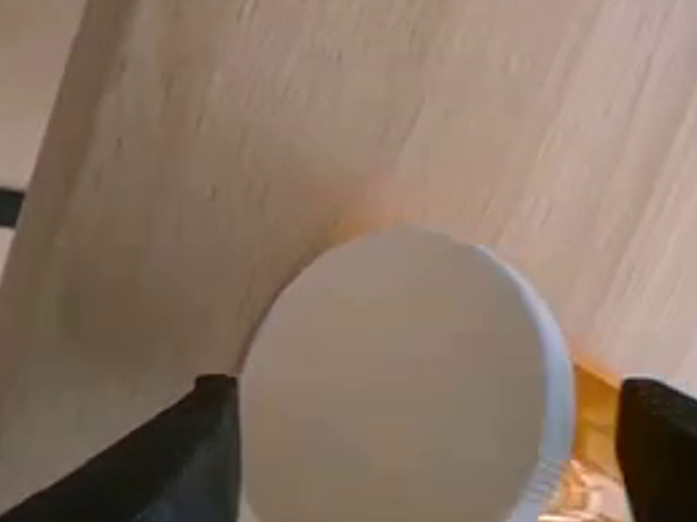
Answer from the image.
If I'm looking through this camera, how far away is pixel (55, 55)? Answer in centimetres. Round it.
24 centimetres from the camera.
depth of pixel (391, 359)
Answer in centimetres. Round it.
The depth is 11 centimetres.
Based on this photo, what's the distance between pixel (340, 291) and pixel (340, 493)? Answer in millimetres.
Straight line: 26 millimetres.
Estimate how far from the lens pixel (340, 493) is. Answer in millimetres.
Roughly 105 millimetres from the viewpoint.
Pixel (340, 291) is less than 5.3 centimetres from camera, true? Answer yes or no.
No.
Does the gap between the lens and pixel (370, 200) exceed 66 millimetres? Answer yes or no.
Yes.
